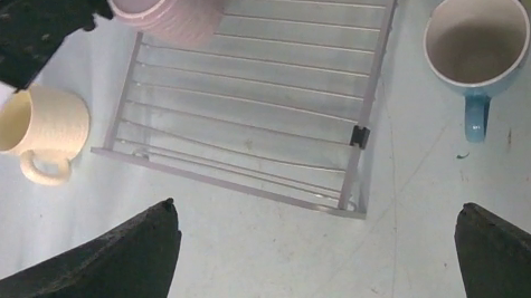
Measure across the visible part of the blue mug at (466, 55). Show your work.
Physical size: about 8.1 cm
Edges: (425, 34), (513, 79)
Size in pixels = sqrt((513 - 425)^2 + (79 - 34)^2) = 99 px
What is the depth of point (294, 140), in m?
0.541
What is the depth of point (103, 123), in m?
0.648
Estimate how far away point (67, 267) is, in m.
0.093
